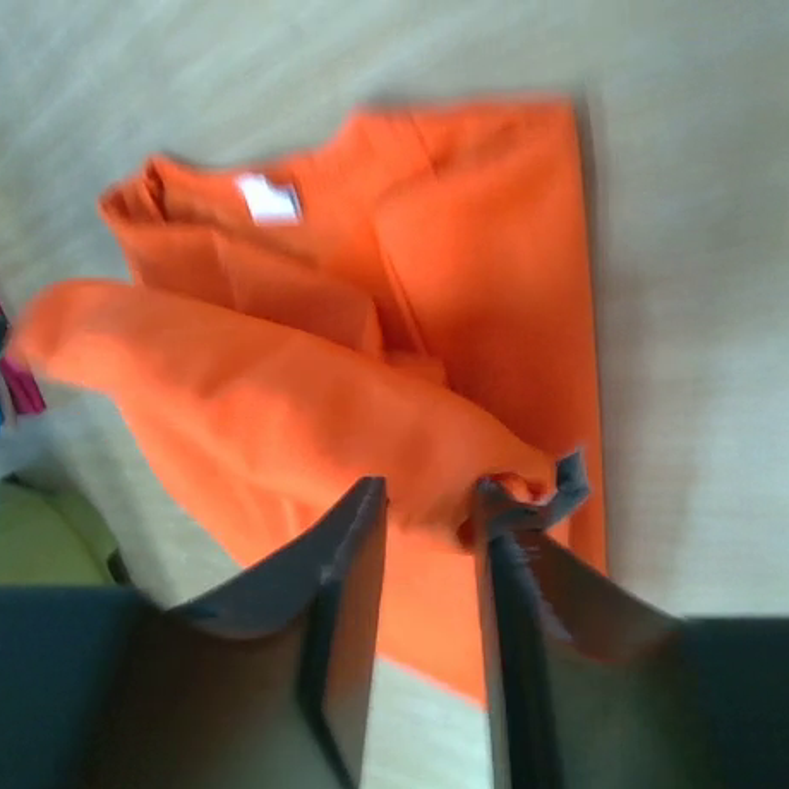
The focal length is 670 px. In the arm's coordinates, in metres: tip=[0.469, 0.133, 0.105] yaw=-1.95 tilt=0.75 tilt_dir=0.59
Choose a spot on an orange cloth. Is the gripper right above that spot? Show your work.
Orange cloth: at (400, 335)
Going straight down, the gripper lands at: (592, 373)
Offset right in the image ≈ -0.073 m
Offset up in the image ≈ -0.003 m
Image right, in the arm's axes = (cos(yaw), sin(yaw)) = (cos(-1.95), sin(-1.95)) = (-0.370, -0.929)
Image up, in the arm's axes = (-sin(yaw), cos(yaw)) = (0.929, -0.370)
Move = offset right × image right + offset up × image up = -0.073 × (-0.370, -0.929) + (-0.003) × (0.929, -0.370) = (0.024, 0.069) m
Goal = tip + move = (0.469, 0.133) + (0.024, 0.069) = (0.493, 0.202) m
Distance to move = √(0.024² + 0.069²) = 0.073 m
Lined up (within 0.02 m)? 0.073 ≥ 0.02, so no
